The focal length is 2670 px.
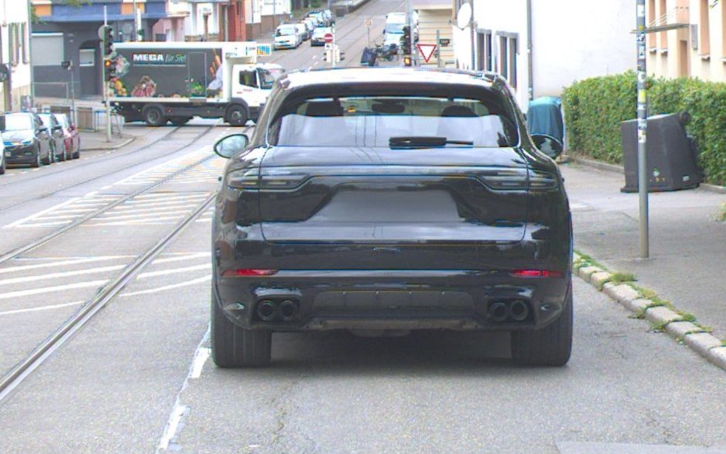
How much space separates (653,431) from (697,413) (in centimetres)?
76

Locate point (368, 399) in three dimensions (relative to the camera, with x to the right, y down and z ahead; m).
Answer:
(0.03, 0.85, 13.19)

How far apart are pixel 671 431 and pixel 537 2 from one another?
56.4 meters

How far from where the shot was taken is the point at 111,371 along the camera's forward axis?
14.8 meters

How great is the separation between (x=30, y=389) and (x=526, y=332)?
2.67 m

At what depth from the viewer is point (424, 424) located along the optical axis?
1218 cm

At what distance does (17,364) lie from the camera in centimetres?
1555

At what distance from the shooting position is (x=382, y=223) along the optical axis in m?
13.6

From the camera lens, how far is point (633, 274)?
20758 mm

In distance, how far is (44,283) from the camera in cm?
2209

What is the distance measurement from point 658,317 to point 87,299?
14.8ft

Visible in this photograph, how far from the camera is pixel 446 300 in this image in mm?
13559

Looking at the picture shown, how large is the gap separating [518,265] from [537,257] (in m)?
0.13

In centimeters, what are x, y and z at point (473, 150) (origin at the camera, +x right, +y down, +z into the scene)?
(56, -39, 1365)

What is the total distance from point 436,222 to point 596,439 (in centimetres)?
207

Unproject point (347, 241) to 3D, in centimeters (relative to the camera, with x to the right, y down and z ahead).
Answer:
(-8, 7, 1353)

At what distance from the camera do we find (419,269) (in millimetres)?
13487

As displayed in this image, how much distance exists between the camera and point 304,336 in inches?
558
